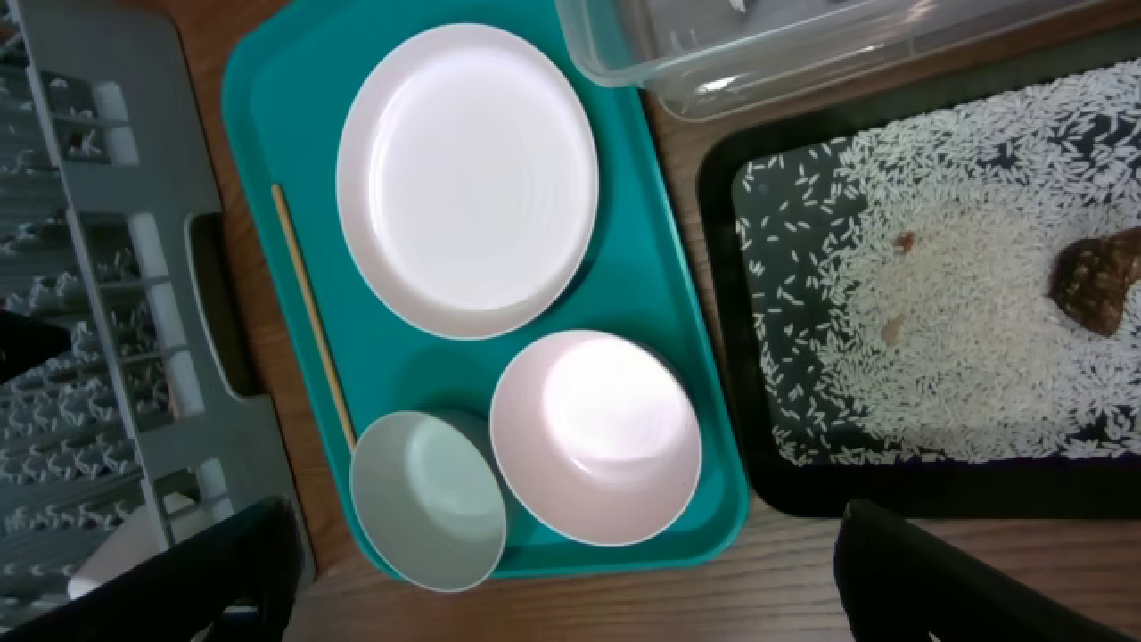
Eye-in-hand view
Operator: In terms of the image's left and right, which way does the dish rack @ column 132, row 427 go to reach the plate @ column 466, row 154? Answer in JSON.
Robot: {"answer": "right"}
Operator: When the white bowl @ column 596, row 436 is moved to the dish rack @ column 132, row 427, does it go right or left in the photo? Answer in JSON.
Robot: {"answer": "left"}
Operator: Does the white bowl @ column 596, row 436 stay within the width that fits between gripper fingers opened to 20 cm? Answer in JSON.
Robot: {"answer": true}
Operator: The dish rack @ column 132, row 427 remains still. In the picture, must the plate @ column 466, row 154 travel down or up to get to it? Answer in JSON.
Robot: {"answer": "down"}
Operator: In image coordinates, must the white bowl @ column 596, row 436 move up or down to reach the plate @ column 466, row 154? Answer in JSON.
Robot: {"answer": "up"}
